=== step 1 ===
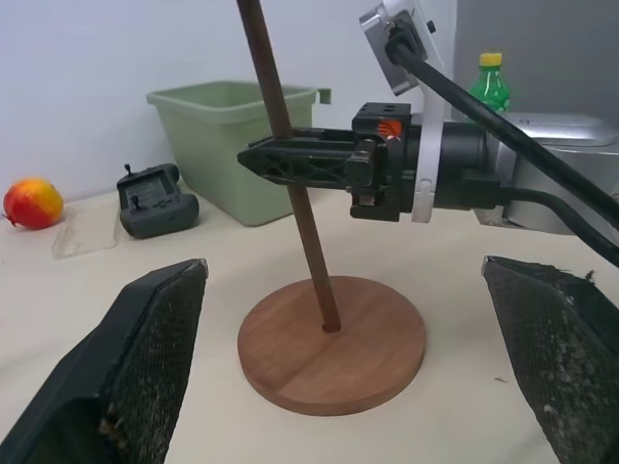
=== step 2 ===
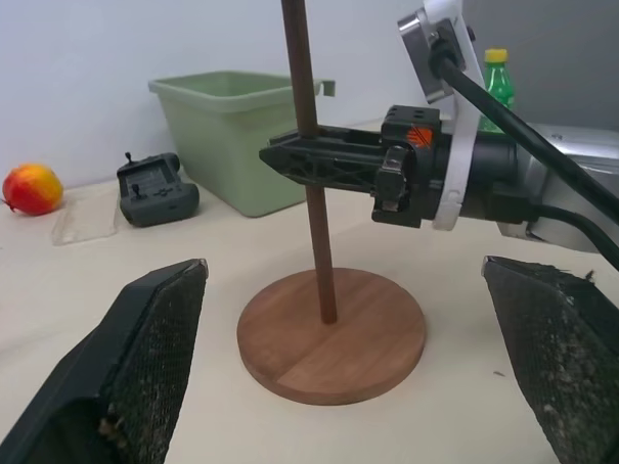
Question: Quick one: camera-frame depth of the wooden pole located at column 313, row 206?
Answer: Approximately 24.4 centimetres

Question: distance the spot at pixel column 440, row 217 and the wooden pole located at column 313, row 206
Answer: Approximately 7.4 centimetres

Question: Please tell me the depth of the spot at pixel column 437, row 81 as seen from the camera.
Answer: Approximately 18.0 centimetres

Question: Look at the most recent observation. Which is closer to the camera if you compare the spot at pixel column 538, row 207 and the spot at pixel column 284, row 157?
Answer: The spot at pixel column 538, row 207

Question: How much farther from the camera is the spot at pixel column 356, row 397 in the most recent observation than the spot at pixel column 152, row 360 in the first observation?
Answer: 18.3 centimetres

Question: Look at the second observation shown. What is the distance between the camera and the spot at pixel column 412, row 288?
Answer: Approximately 35.5 centimetres

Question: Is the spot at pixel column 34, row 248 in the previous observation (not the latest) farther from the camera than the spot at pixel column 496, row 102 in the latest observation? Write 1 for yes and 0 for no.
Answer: 1

